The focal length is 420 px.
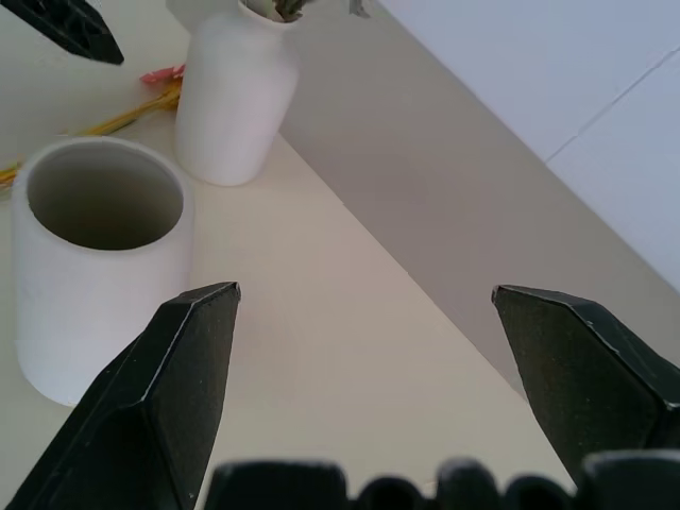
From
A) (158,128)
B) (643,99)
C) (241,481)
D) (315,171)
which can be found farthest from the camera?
(643,99)

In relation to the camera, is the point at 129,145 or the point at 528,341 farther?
the point at 129,145

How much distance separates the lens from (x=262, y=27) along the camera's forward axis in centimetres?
27.0

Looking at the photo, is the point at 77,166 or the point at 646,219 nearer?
the point at 77,166

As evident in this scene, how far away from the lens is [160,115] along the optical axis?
0.371 m

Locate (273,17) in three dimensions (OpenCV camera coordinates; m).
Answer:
(-0.042, -0.159, 0.278)

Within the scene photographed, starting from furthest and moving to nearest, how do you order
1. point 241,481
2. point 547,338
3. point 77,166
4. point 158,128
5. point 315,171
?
point 315,171 > point 158,128 > point 77,166 > point 547,338 > point 241,481

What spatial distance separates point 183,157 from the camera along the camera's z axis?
341 millimetres

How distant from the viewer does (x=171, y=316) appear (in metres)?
0.073

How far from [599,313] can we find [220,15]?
293mm

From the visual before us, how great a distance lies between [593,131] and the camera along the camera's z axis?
1.893 feet

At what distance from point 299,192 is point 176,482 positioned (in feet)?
1.186

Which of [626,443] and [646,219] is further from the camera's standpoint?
[646,219]

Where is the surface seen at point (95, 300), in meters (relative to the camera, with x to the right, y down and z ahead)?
(-0.096, 0.018, 0.165)

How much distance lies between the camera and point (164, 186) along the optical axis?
0.592 feet

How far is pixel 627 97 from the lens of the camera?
0.537 metres

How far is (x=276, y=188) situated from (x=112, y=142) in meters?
0.232

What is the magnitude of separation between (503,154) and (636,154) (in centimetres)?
18.0

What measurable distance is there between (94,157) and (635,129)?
24.88 inches

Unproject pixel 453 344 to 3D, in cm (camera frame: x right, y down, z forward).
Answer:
(11.1, 8.6, 39.7)

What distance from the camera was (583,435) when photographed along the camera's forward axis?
0.232 ft

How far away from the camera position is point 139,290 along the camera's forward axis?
173 mm

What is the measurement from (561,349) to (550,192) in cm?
65.1
